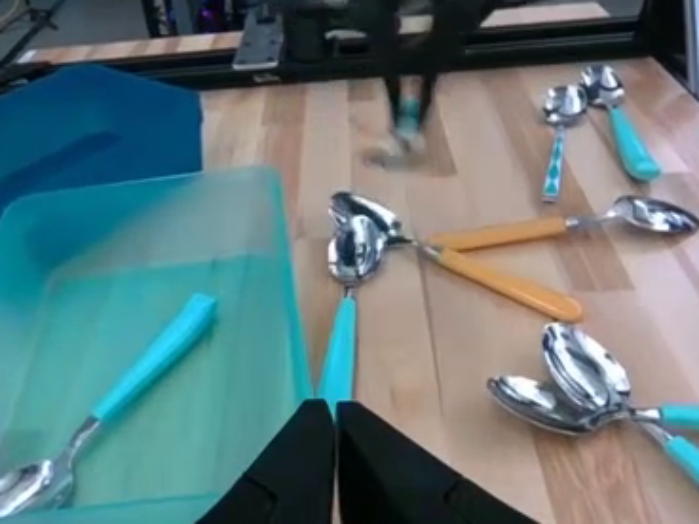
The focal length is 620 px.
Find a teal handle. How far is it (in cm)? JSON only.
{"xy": [188, 325], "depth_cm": 38.8}
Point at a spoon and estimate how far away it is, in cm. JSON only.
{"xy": [33, 486], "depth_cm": 30.9}
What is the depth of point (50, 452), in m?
0.342
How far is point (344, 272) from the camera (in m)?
0.420
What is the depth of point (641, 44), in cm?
63.8
